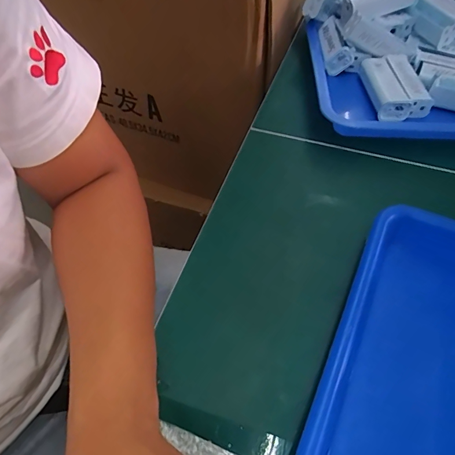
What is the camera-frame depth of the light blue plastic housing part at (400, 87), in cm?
45.8
